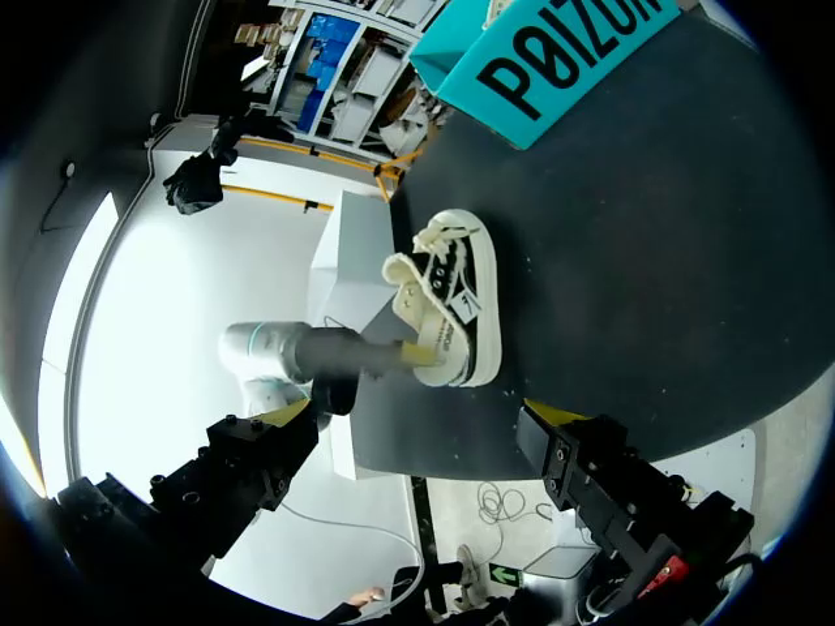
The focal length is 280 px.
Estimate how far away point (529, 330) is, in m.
0.298
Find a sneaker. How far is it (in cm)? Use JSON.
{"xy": [448, 294], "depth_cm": 32.0}
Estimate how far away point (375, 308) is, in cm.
65.6
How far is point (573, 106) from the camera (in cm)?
24.2
